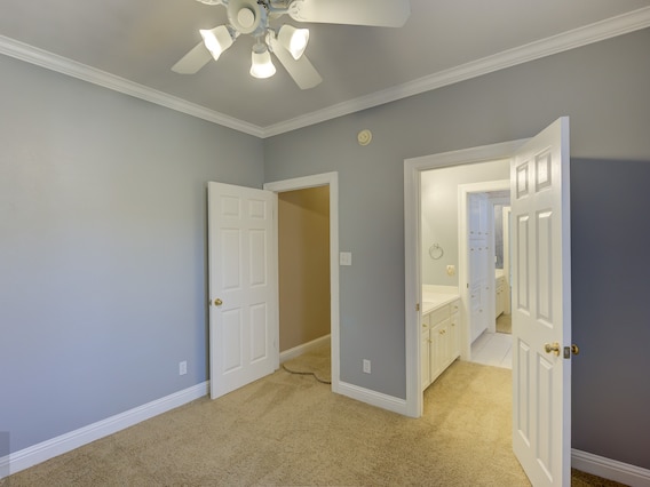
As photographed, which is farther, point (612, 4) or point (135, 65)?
point (135, 65)

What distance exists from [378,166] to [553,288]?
5.39 ft

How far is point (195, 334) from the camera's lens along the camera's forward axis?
9.66 ft

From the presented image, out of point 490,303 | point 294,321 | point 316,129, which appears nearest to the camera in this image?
point 316,129

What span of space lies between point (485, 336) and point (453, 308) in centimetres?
171

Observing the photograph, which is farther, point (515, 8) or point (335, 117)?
point (335, 117)

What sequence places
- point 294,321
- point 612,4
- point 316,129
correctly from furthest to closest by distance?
point 294,321, point 316,129, point 612,4

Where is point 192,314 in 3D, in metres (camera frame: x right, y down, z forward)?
(-1.25, 0.67, 2.93)

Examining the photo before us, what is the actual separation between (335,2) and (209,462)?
105 inches

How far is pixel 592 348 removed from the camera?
6.62ft

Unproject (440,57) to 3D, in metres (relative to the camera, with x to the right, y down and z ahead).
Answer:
(0.80, -1.30, 2.25)

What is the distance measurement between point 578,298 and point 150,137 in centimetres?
336

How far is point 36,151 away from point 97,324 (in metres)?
1.27

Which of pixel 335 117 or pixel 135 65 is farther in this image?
pixel 335 117

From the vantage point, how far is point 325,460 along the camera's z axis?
2.11 metres

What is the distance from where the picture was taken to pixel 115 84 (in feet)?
7.81

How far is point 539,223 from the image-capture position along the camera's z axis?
1.76m

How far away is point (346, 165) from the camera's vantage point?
3.00 metres

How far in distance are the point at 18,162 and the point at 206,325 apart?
190cm

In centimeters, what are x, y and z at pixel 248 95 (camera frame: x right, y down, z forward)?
(-67, -129, 273)

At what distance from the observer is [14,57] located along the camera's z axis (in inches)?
76.7

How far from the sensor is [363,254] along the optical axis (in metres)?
2.90

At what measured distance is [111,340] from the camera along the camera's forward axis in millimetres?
2365
